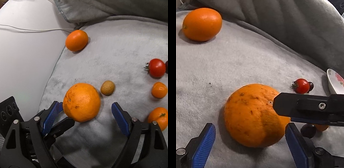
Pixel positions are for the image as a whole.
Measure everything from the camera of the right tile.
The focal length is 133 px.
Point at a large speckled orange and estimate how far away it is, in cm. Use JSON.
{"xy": [256, 115], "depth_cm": 11.7}
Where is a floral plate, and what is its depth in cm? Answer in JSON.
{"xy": [337, 85], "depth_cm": 39.1}
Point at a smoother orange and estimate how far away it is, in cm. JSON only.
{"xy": [201, 24], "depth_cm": 18.9}
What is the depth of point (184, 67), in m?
0.168
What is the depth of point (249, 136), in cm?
11.6
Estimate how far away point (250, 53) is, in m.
0.266
